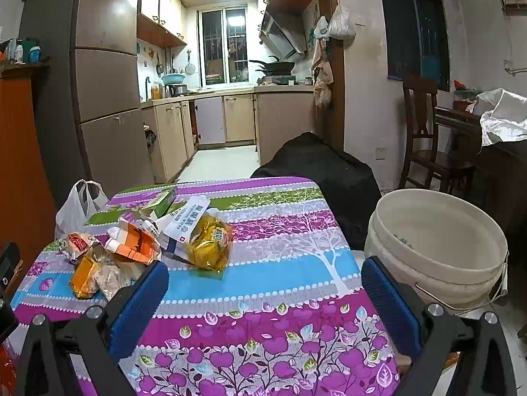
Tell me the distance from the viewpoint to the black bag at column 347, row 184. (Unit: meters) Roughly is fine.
1.22
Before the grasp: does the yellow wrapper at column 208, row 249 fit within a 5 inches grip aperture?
yes
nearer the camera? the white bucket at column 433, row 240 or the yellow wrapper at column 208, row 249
yellow wrapper
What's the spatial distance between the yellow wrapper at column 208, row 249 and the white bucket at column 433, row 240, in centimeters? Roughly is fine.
45
